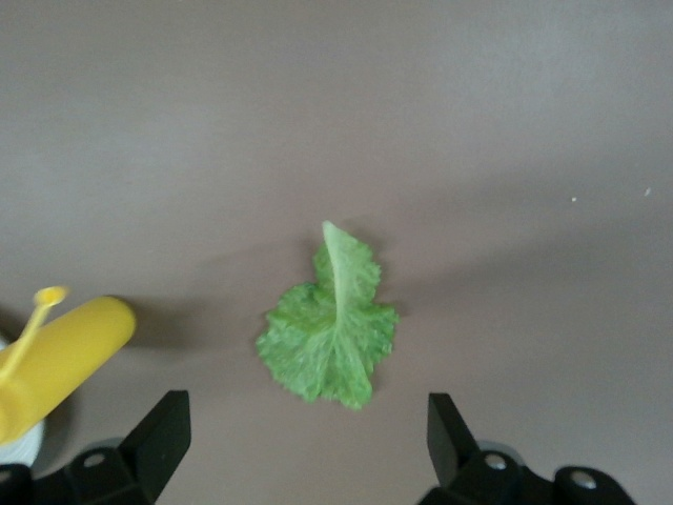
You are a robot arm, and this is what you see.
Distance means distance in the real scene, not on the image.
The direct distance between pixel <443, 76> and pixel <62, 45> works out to 11.6 inches.
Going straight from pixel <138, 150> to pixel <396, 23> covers 9.0 inches.
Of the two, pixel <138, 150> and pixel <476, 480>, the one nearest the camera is pixel <476, 480>.
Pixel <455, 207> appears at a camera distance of 13.6 inches.
